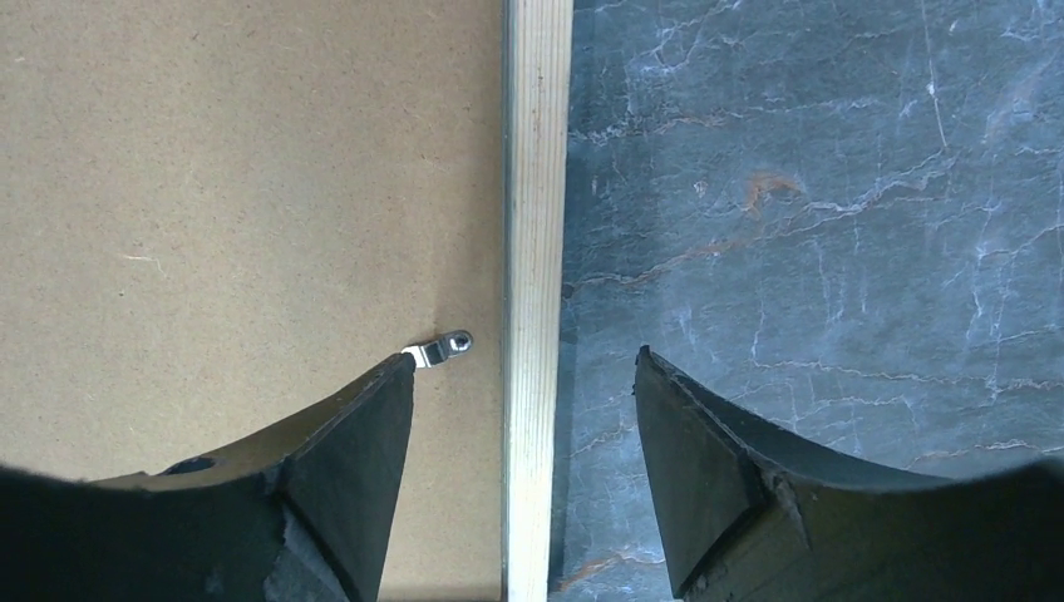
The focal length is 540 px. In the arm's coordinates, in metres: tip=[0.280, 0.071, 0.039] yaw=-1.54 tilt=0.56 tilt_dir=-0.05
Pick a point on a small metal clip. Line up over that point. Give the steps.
Small metal clip: pixel (433, 351)
Going straight down, the gripper lands at: (520, 335)
Gap right in the image ≈ -0.027 m
Gap up in the image ≈ -0.004 m
Image right, in the arm's axes = (cos(yaw), sin(yaw)) = (cos(-1.54), sin(-1.54)) = (0.031, -1.000)
Image up, in the arm's axes = (-sin(yaw), cos(yaw)) = (1.000, 0.031)
Move = gap right · image right + gap up · image up = -0.027 · (0.031, -1.000) + (-0.004) · (1.000, 0.031) = (-0.005, 0.027) m
Goal = tip + move = (0.280, 0.071) + (-0.005, 0.027) = (0.275, 0.098) m
Length of the move = √((-0.005)² + 0.027²) = 0.027 m
Lined up to begin with (within 0.02 m)? 0.027 ≥ 0.02, so no
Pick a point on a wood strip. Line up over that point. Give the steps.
Wood strip: pixel (537, 40)
Going straight down, the gripper lands at: (520, 335)
Gap right in the image ≈ 0.005 m
Gap up in the image ≈ 0.083 m
Image right, in the arm's axes = (cos(yaw), sin(yaw)) = (cos(-1.54), sin(-1.54)) = (0.031, -1.000)
Image up, in the arm's axes = (-sin(yaw), cos(yaw)) = (1.000, 0.031)
Move = gap right · image right + gap up · image up = 0.005 · (0.031, -1.000) + 0.083 · (1.000, 0.031) = (0.083, -0.002) m
Goal = tip + move = (0.280, 0.071) + (0.083, -0.002) = (0.363, 0.069) m
Length of the move = √(0.083² + (-0.002)²) = 0.083 m
Lined up to begin with (within 0.02 m)? 0.083 ≥ 0.02, so no
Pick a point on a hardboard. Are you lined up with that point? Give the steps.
Hardboard: pixel (252, 207)
Going straight down, the gripper lands at: (520, 335)
Gap right in the image ≈ -0.077 m
Gap up in the image ≈ 0.040 m
Image right, in the arm's axes = (cos(yaw), sin(yaw)) = (cos(-1.54), sin(-1.54)) = (0.031, -1.000)
Image up, in the arm's axes = (-sin(yaw), cos(yaw)) = (1.000, 0.031)
Move = gap right · image right + gap up · image up = -0.077 · (0.031, -1.000) + 0.040 · (1.000, 0.031) = (0.038, 0.078) m
Goal = tip + move = (0.280, 0.071) + (0.038, 0.078) = (0.318, 0.149) m
Length of the move = √(0.038² + 0.078²) = 0.087 m
Lined up (within 0.02 m)? 0.087 ≥ 0.02, so no
